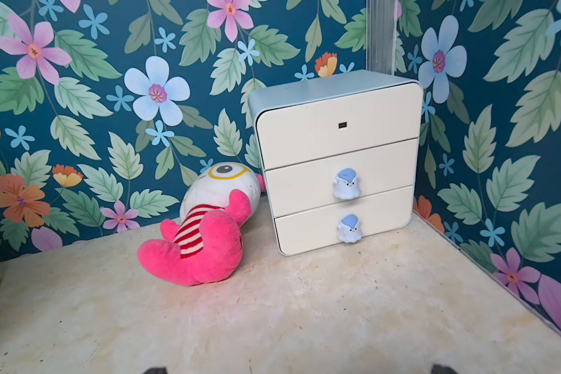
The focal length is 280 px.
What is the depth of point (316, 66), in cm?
44.5
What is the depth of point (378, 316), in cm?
26.0
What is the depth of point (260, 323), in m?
0.271
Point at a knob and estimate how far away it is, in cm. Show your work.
Pixel: (345, 182)
Edge pixels: (346, 168), (346, 199)
Apparent size = 199 - 168 = 31 px
True size ≈ 3.3 cm
Depth = focal length × true size / apparent size = 280 × 3.3 / 31 = 29.8 cm
